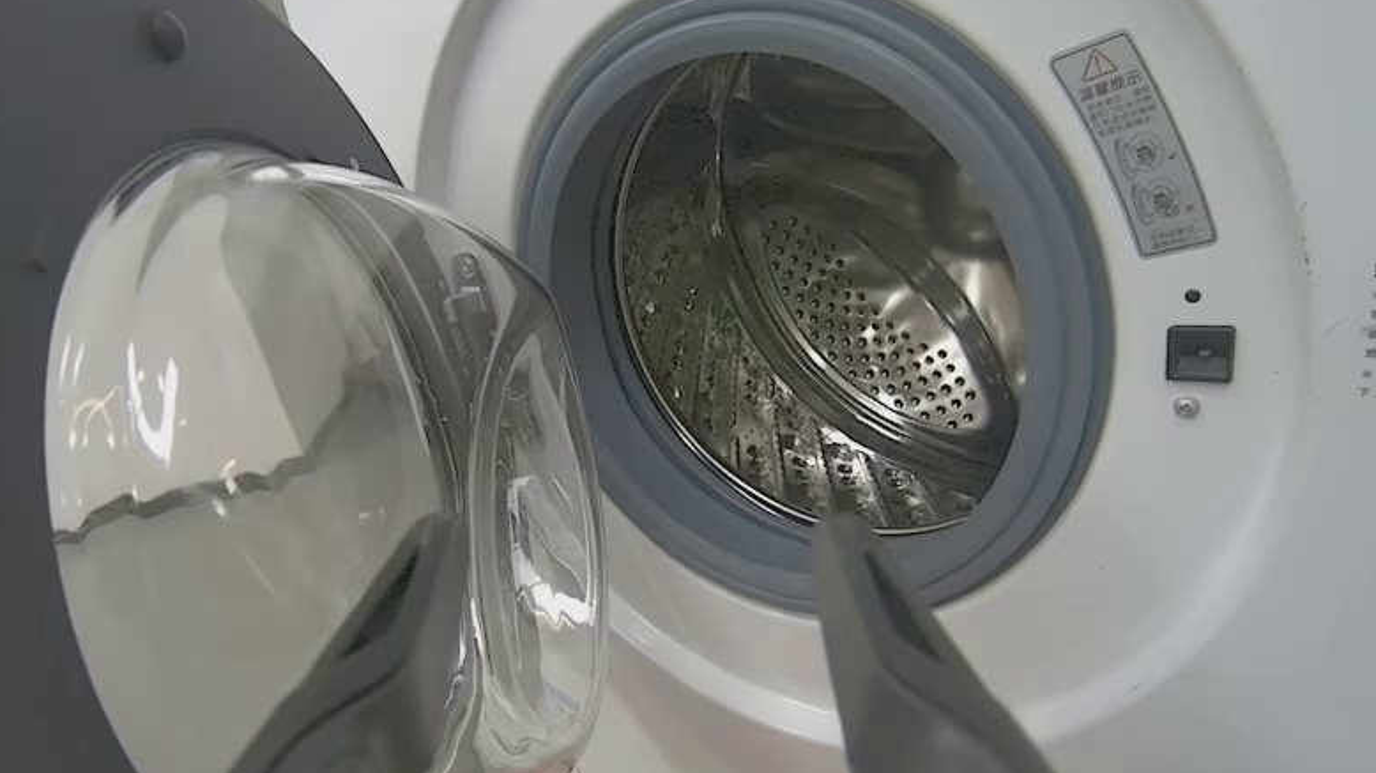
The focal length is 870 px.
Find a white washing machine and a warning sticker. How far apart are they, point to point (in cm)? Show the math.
White washing machine: at (994, 96), depth ≈ 32.7 cm
Warning sticker: at (1104, 78), depth ≈ 29.9 cm
Difference in the image plane ≈ 2.7 cm
Depth difference = 32.7 − 29.9 = 2.8 cm
Total distance = √(difference in the image plane² + depth difference²) = √(2.7² + 2.8²) = 3.9 cm
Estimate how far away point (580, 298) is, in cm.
53.2
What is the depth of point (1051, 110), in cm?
31.5
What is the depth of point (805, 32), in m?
0.358
